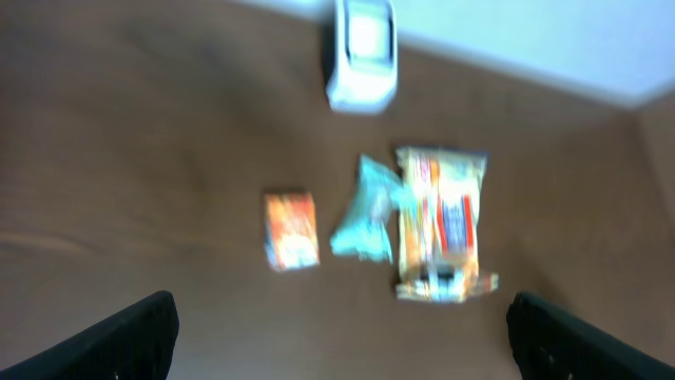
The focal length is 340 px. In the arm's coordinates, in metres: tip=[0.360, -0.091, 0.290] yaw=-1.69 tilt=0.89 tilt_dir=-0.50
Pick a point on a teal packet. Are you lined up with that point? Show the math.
Teal packet: pixel (360, 238)
Where the gripper would land if lowered straight down: (217, 311)
Offset right in the picture ~ 0.145 m
Offset up in the picture ~ 0.084 m
Picture right, in the arm's axes = (cos(yaw), sin(yaw)) = (cos(-1.69), sin(-1.69)) = (-0.119, -0.993)
Picture up, in the arm's axes = (-sin(yaw), cos(yaw)) = (0.993, -0.119)
Move = offset right * picture right + offset up * picture up = 0.145 * (-0.119, -0.993) + 0.084 * (0.993, -0.119) = (0.066, -0.154) m
Goal = tip + move = (0.360, -0.091) + (0.066, -0.154) = (0.426, -0.245) m
Distance to move = sqrt(0.066**2 + (-0.154)**2) = 0.168 m
Lined up (within 0.02 m)? 0.168 >= 0.02, so no
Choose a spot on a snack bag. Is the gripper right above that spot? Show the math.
Snack bag: pixel (441, 278)
Where the gripper would land if lowered straight down: (217, 311)
Offset right in the picture ~ 0.243 m
Offset up in the picture ~ 0.041 m
Picture right, in the arm's axes = (cos(yaw), sin(yaw)) = (cos(-1.69), sin(-1.69)) = (-0.119, -0.993)
Picture up, in the arm's axes = (-sin(yaw), cos(yaw)) = (0.993, -0.119)
Move = offset right * picture right + offset up * picture up = 0.243 * (-0.119, -0.993) + 0.041 * (0.993, -0.119) = (0.012, -0.246) m
Goal = tip + move = (0.360, -0.091) + (0.012, -0.246) = (0.372, -0.337) m
Distance to move = sqrt(0.012**2 + (-0.246)**2) = 0.246 m
Lined up (within 0.02 m)? 0.246 >= 0.02, so no
